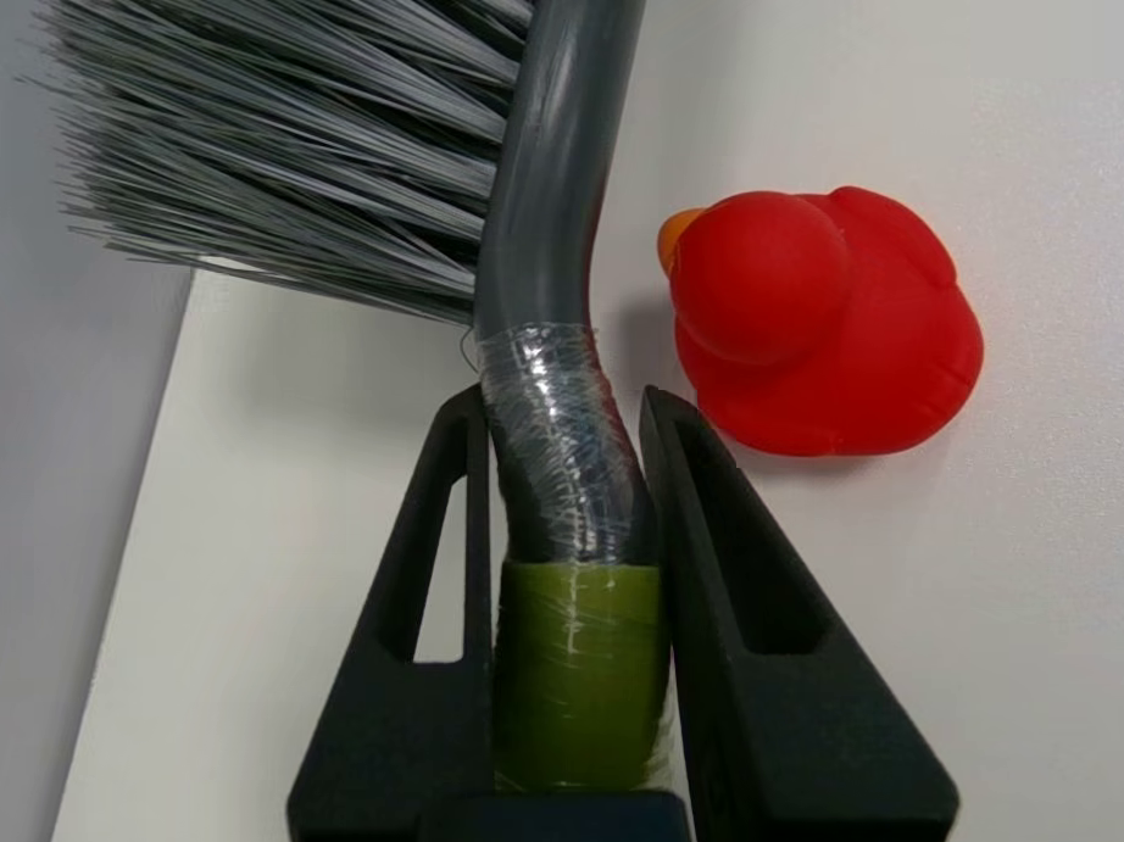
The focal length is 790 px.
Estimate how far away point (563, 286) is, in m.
0.098
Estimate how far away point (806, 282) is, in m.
0.120
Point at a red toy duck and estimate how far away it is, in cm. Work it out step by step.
Location: (829, 345)
Edges: (677, 349), (963, 296)
Size in the image = sqrt((963 - 677)**2 + (349 - 296)**2) = 291 px
Actual size ~ 4.8 cm
Depth = focal length * actual size / size in the image = 790 * 4.8 / 291 = 13.0 cm
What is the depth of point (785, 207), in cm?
12.1
